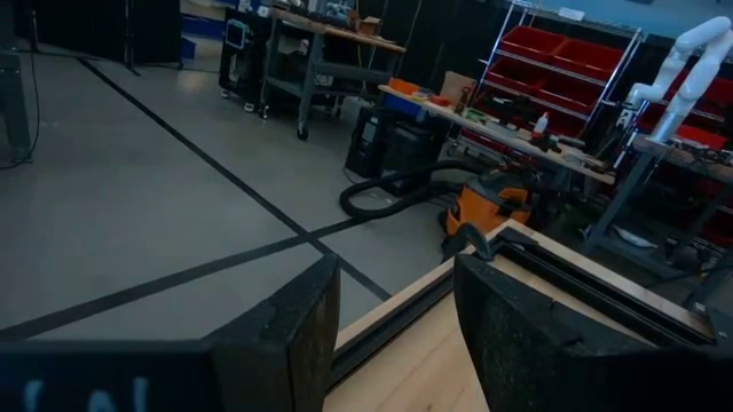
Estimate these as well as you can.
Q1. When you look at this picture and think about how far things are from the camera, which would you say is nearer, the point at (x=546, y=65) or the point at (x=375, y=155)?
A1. point at (x=375, y=155)

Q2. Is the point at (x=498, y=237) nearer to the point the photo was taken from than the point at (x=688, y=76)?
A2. Yes.

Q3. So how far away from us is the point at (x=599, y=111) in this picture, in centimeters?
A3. 344

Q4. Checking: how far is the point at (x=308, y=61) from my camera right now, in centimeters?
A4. 341

